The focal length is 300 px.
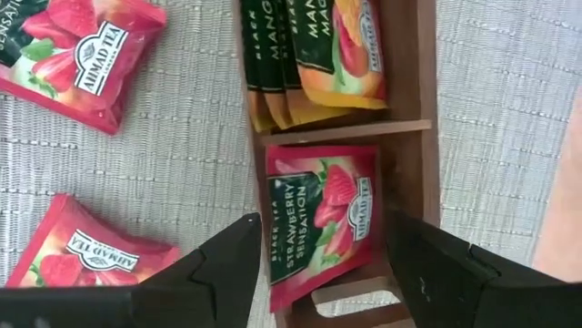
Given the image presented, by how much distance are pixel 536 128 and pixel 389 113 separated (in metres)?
0.141

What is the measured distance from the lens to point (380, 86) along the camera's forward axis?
12.5cm

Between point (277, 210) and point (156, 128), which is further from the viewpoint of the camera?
point (156, 128)

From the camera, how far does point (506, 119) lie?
0.626ft

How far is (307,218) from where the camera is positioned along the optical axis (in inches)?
4.63

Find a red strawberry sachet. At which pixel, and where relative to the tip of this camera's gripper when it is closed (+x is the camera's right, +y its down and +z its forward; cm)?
(317, 219), offset (0.0, 0.2, 1.0)

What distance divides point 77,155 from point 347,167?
13.3cm

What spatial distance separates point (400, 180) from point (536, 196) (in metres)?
0.151

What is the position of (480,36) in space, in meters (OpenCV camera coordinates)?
(0.114, -0.079, 0.178)

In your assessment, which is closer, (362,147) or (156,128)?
(362,147)

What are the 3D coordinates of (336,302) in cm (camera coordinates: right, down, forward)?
(2.7, 8.6, 18.8)

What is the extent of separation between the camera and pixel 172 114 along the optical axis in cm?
15.2

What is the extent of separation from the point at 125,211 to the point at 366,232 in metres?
0.124

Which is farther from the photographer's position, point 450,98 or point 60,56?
point 450,98

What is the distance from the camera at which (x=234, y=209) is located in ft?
0.544

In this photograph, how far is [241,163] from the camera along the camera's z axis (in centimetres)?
16.3

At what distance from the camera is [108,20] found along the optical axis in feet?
0.445

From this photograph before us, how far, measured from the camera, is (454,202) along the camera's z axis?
0.194m
